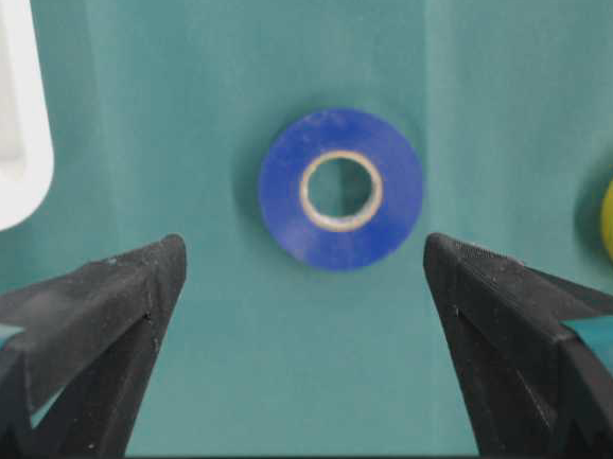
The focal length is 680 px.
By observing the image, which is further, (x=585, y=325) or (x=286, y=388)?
(x=286, y=388)

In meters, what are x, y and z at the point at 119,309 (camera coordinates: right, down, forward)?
(-0.034, 0.014, 0.122)

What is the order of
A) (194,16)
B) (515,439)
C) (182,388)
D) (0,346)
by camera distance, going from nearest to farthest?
(0,346)
(515,439)
(194,16)
(182,388)

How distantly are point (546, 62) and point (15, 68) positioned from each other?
0.778 feet

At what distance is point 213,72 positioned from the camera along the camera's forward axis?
316 mm

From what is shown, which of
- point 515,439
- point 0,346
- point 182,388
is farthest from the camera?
point 182,388

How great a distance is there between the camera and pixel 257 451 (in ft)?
1.15

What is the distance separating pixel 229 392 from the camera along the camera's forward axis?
34.4cm

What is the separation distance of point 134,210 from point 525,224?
191 millimetres

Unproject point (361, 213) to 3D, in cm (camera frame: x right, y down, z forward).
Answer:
(2.5, -0.7, 31.5)

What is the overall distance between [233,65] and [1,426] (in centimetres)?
25.1

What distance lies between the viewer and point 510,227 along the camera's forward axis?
1.088 ft

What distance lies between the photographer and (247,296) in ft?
1.10

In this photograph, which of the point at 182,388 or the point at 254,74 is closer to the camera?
the point at 254,74

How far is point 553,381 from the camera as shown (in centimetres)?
9.9

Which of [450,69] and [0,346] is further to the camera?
[450,69]

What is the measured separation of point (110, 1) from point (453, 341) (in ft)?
0.80

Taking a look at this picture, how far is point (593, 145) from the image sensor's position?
0.33 metres

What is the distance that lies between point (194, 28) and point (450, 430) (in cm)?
23.7

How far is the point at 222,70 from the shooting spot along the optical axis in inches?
12.45

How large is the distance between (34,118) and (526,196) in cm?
22.8

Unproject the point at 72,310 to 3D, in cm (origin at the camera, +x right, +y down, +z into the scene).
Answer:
(-3.7, 1.3, 10.6)

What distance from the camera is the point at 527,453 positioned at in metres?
0.12
